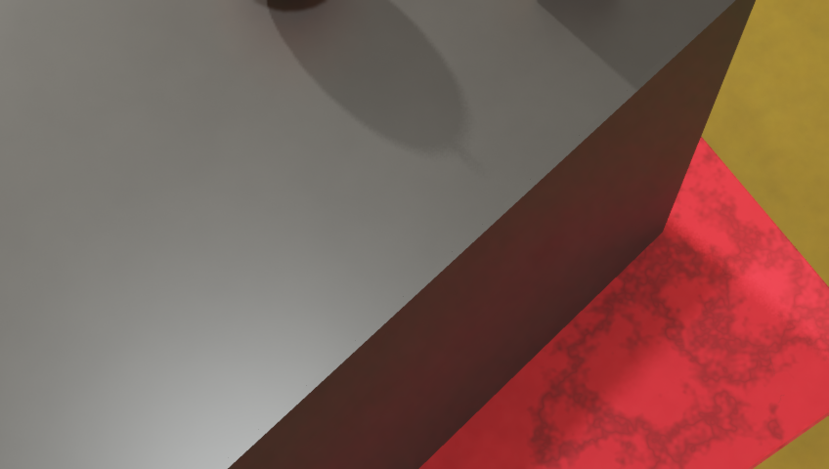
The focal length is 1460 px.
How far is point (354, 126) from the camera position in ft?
2.586

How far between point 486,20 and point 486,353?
0.258 metres

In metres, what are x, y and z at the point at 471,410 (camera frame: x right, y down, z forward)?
(0.042, 0.131, 1.083)

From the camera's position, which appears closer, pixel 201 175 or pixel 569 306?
pixel 201 175

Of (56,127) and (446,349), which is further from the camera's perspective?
(446,349)

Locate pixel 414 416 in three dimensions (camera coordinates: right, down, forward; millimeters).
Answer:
(0, 119, 949)

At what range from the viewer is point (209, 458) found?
713 mm

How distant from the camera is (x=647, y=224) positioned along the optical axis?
1.093 m

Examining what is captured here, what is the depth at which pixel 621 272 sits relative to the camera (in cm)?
115.0

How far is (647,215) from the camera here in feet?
3.508

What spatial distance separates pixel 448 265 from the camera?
2.479ft

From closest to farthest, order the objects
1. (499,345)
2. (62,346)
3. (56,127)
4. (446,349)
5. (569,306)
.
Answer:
(62,346) < (56,127) < (446,349) < (499,345) < (569,306)

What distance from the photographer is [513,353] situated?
3.446 ft

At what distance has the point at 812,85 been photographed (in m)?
1.978

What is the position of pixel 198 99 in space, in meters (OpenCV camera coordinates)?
(-0.117, -0.074, 0.794)

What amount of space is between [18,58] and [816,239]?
1313 millimetres

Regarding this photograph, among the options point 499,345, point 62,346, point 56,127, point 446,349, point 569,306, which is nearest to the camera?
point 62,346

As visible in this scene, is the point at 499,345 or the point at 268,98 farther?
the point at 499,345

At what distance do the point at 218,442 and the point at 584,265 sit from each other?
0.381 meters

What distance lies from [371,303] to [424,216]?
56 millimetres

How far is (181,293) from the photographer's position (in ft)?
2.454

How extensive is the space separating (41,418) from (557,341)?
502 mm

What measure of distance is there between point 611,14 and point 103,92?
0.935 ft
